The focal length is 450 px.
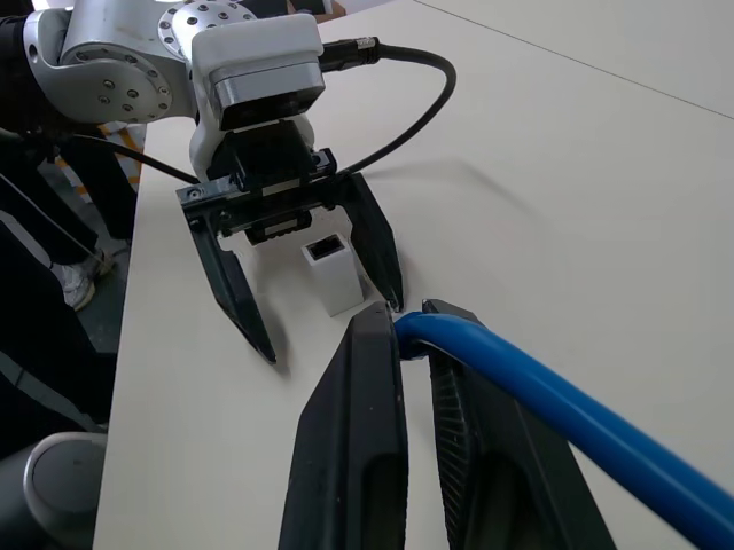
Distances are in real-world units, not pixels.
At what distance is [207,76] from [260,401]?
0.142 meters

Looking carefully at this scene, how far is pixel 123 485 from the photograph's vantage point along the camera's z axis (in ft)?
0.655

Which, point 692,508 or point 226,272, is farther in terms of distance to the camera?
point 226,272

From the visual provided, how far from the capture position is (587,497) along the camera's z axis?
2.19 inches

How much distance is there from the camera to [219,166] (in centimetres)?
22.2

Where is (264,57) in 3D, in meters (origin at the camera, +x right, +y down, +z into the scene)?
(-0.034, -0.077, 0.159)

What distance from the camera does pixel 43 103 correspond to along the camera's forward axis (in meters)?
0.252

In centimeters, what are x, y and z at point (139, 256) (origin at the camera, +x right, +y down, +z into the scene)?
(-15.3, -1.4, 31.1)

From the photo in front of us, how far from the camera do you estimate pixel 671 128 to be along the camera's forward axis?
0.320 metres

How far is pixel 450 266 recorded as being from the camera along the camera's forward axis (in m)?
0.256

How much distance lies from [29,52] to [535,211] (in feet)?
0.965

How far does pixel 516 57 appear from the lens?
1.478 feet

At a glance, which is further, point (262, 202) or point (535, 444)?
point (262, 202)

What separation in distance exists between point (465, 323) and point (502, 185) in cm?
25.8

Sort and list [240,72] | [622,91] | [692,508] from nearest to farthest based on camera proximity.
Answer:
[692,508] → [240,72] → [622,91]

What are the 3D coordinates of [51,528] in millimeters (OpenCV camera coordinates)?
(-207, 168, 299)

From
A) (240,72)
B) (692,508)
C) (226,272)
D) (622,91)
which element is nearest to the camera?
(692,508)

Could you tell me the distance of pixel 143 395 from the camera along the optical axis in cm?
22.8

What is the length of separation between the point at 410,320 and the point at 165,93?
22.9 cm

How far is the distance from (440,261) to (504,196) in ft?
0.242

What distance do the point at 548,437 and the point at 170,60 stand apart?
0.821ft

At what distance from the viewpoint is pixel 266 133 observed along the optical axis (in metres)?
0.216
